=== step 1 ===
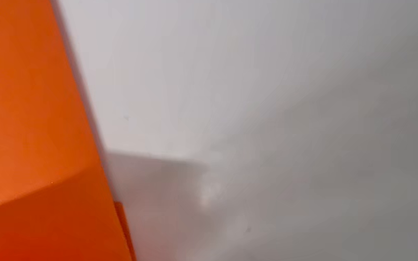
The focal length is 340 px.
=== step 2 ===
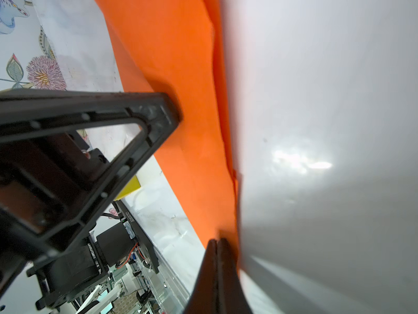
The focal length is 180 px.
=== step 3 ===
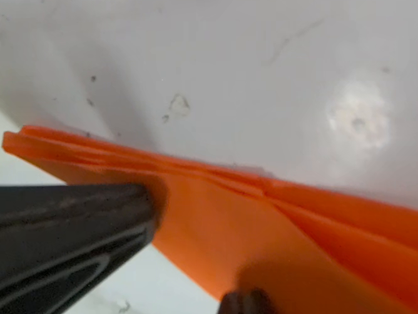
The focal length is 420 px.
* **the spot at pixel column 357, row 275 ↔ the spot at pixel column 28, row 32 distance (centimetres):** 10.1
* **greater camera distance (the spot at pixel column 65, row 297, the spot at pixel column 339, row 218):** spot at pixel column 65, row 297
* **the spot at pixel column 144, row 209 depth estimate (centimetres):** 10.4
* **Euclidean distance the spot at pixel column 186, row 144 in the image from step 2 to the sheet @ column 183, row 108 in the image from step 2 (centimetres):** 1.6
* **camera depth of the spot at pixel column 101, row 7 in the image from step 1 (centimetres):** 8.2
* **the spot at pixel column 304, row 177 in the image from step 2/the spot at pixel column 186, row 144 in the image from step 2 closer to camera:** spot at pixel column 304, row 177 in the image from step 2
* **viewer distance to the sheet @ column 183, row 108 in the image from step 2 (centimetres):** 7.4
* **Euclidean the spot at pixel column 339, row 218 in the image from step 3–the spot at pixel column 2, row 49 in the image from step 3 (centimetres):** 10.9
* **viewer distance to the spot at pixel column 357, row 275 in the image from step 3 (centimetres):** 7.6
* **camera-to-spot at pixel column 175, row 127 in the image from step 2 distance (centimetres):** 7.9
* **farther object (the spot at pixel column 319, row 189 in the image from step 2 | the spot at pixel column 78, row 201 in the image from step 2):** spot at pixel column 78, row 201 in the image from step 2
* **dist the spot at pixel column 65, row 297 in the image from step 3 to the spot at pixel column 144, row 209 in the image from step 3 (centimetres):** 2.5
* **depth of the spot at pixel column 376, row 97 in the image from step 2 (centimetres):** 3.0
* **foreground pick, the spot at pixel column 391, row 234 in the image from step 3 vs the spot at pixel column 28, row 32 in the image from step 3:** spot at pixel column 391, row 234 in the image from step 3
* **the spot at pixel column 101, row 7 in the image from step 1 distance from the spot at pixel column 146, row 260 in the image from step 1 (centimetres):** 6.9
